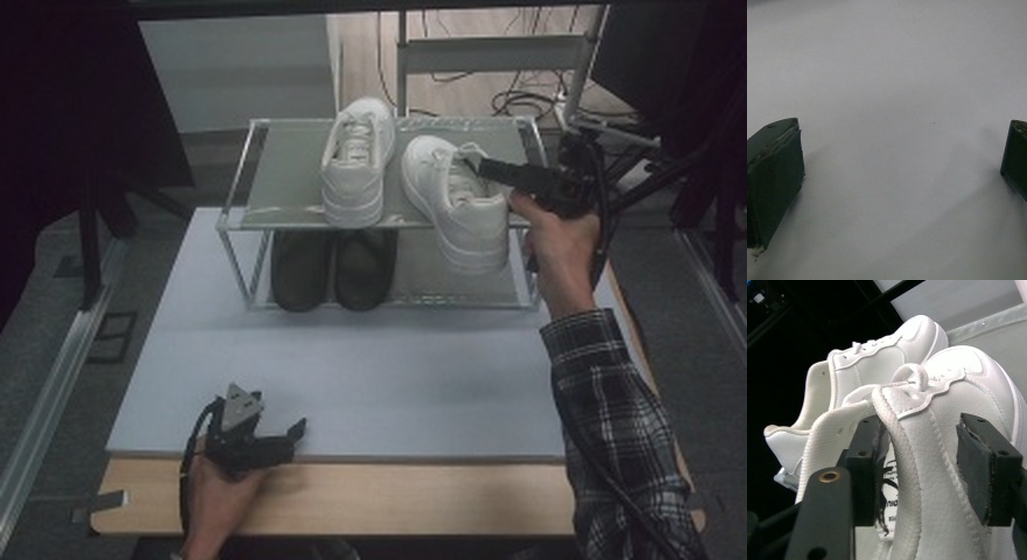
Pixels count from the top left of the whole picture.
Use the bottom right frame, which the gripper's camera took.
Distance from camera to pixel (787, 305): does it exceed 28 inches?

Yes.

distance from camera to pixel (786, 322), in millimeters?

1228 millimeters.

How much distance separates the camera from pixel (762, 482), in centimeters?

115.1 centimeters.

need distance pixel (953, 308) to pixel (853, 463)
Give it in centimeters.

163.2 centimeters.

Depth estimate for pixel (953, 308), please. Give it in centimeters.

149.9 centimeters.

